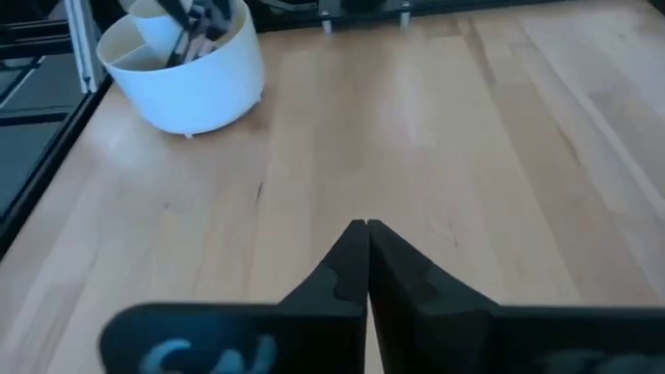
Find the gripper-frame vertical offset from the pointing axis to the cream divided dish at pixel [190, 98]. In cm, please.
The up/down offset of the cream divided dish at pixel [190, 98] from the tool axis, in the tool frame, is 2.3 cm up.

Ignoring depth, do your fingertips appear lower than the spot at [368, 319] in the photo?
No.

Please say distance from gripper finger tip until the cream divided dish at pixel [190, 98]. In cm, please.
The cream divided dish at pixel [190, 98] is 26.9 cm away.

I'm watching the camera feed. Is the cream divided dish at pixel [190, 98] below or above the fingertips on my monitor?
In the photo, the cream divided dish at pixel [190, 98] is above the fingertips.

